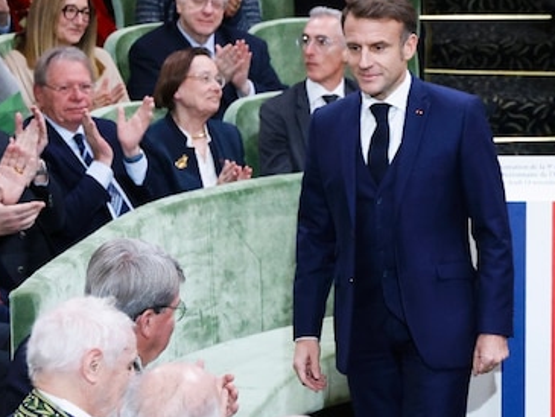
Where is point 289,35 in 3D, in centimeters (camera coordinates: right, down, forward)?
(4, -57, 693)

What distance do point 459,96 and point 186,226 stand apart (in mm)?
956

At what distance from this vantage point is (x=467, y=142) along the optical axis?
4442mm

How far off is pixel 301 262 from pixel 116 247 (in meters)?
0.79

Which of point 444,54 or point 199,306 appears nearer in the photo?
point 199,306

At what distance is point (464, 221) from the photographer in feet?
14.8

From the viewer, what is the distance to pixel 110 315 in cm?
355

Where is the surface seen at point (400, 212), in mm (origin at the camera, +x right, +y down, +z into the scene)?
(263, 8, 4462)

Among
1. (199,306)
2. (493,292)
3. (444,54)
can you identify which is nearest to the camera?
(493,292)

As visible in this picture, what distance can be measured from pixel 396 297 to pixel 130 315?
0.75 meters

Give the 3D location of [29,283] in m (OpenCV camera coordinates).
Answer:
(-0.52, 0.16, 4.45)

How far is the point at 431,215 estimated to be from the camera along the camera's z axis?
4.47 metres

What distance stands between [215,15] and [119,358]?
2.91m

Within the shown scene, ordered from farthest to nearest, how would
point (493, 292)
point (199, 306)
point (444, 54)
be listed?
point (444, 54), point (199, 306), point (493, 292)

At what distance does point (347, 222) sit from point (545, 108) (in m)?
3.70

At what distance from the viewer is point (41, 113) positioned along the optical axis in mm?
5437

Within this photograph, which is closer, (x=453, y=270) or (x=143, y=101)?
(x=453, y=270)

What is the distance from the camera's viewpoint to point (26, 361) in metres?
3.95

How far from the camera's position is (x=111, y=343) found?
352 centimetres

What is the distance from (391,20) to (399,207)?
0.40 meters

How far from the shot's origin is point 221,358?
5.21 m

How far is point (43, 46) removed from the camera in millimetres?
6190
